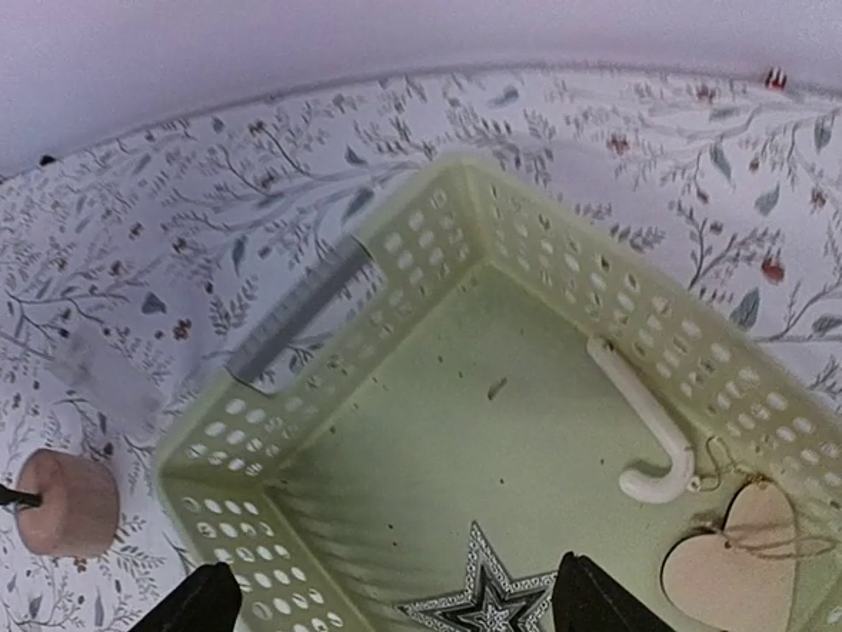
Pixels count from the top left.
The wooden heart sits 0.191 meters from the gripper's fingertips.
In the end effector frame, the vertical misalignment between the approach axis and the silver star is 0.119 meters down.
The basket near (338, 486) lies roughly 0.166 meters from the fingertips.
